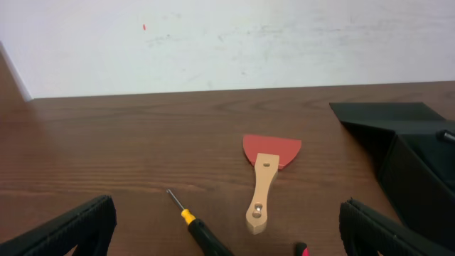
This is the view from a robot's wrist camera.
Q: If an editor dragged the two together until they overlapped, respecting occlusion by depth, which of the orange-bladed scraper seen at column 271, row 151 or the screwdriver seen at column 210, row 244 would get covered?
A: the orange-bladed scraper
Q: For a loop over y counting down from height-1 in top-left-origin pixel coordinates, which is reached first, the screwdriver seen at column 210, row 244 or the orange-bladed scraper seen at column 271, row 151?
A: the screwdriver
